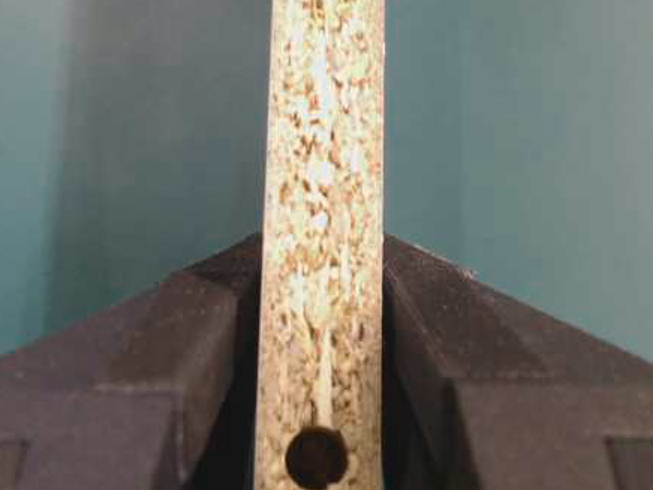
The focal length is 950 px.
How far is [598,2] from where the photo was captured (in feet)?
0.608

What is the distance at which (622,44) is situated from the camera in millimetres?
183

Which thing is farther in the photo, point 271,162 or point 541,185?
point 541,185

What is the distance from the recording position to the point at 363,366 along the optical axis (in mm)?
123

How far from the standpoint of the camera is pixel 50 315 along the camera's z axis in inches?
4.76

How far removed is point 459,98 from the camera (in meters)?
0.180

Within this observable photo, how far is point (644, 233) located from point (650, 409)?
8.0 cm

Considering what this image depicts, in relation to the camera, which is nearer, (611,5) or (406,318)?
(406,318)

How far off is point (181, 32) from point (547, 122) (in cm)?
7.1

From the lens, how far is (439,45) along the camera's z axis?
0.182 m

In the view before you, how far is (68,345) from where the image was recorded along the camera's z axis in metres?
0.109

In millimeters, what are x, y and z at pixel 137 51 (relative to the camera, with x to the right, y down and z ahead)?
(-36, -37, 179)

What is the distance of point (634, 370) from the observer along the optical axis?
10.9 centimetres

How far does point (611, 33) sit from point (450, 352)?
10.9cm

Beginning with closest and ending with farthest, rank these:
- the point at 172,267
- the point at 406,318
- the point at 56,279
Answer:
1. the point at 406,318
2. the point at 56,279
3. the point at 172,267

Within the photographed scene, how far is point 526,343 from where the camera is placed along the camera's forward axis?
10.5 centimetres

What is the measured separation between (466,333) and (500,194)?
76 mm

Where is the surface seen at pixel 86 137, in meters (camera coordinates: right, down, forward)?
(-0.045, -0.020, 0.175)

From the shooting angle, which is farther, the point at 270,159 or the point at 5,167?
the point at 5,167

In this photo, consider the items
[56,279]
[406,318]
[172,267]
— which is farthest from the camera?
[172,267]

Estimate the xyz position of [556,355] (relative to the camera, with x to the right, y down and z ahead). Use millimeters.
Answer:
(25, 12, 104)

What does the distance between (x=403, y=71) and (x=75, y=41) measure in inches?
2.47
